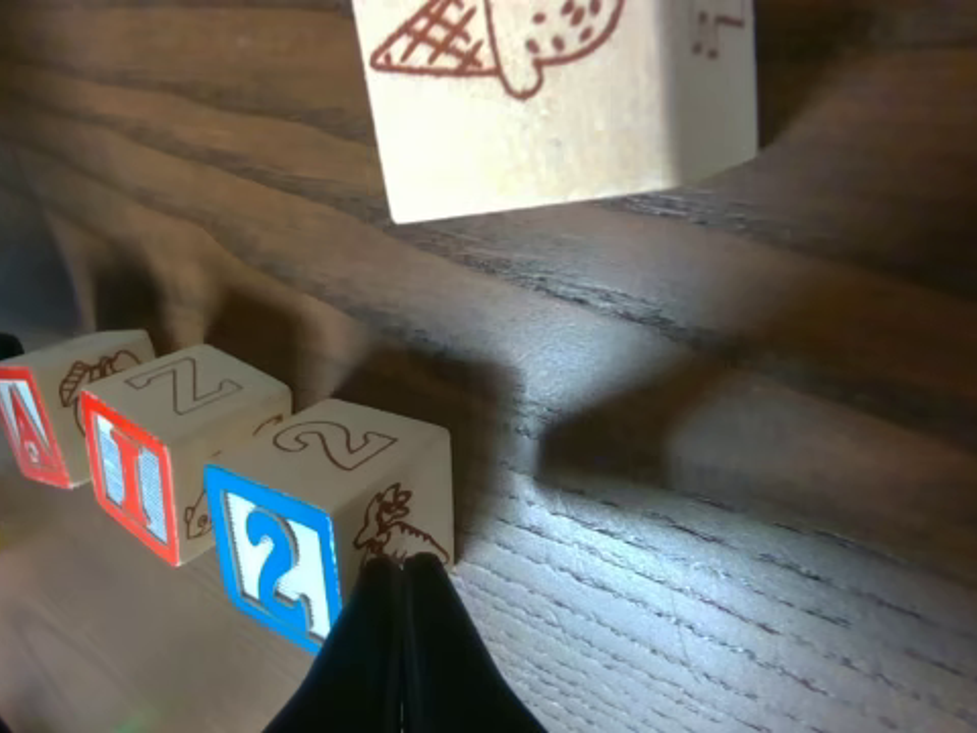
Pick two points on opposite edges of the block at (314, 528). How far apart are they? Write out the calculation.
Actual size ~ 4.3 cm
Edges: (225, 574), (451, 458)
Size in pixels = sqrt((451 - 225)**2 + (574 - 458)**2) = 254 px
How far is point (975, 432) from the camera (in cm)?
6.7
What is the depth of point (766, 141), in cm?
7.0
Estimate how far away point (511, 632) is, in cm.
11.8
